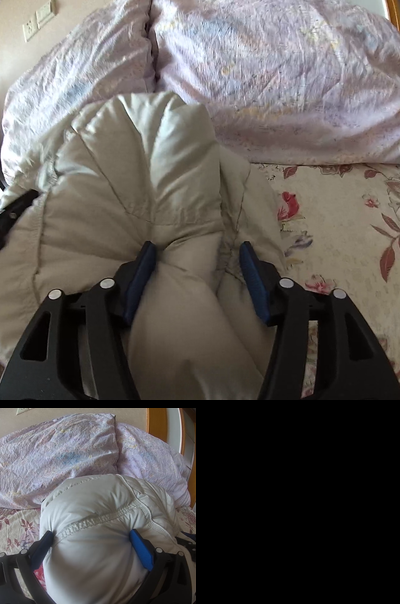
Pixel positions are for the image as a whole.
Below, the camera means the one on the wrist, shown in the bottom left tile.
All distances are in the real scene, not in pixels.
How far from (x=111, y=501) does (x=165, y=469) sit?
0.330 m

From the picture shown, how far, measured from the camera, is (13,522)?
0.181m

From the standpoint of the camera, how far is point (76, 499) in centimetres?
11.4

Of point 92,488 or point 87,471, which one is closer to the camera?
point 92,488

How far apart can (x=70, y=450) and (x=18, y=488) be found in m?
0.192

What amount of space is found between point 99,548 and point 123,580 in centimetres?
4.6

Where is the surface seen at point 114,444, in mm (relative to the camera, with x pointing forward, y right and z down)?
(248, 56, -195)

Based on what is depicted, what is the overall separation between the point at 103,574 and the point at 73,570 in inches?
1.20

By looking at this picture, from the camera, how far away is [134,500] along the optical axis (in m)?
0.132

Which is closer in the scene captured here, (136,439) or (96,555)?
(96,555)

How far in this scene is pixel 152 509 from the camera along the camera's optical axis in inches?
4.93

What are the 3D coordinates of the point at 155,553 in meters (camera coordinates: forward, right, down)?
(0.064, 0.053, 0.042)

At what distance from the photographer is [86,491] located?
12.3 centimetres

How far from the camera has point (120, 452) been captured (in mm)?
278

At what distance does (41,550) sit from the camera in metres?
0.070

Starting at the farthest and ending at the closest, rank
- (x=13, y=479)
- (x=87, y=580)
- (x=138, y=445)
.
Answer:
(x=138, y=445) → (x=13, y=479) → (x=87, y=580)

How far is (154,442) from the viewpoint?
0.268 meters

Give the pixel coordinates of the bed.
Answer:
(1, 528)
